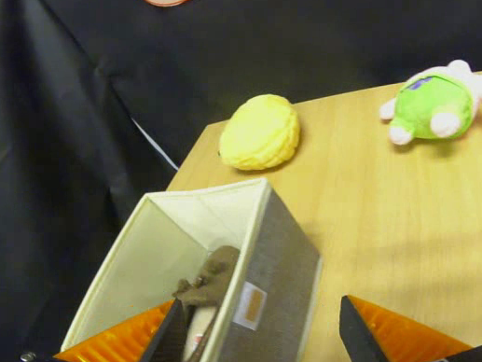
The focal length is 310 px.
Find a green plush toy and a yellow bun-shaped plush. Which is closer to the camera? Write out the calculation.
Green plush toy: pixel (428, 112), depth ≈ 35.9 cm
Yellow bun-shaped plush: pixel (258, 138), depth ≈ 51.2 cm
Depths: 35.9 < 51.2
Answer: green plush toy
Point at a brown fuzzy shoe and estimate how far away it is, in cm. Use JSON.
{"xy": [200, 294], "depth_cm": 37.4}
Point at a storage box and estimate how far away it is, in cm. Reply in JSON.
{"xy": [184, 224], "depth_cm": 39.5}
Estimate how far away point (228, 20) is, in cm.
66.3
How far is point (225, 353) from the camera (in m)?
0.18
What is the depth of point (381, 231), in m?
0.37
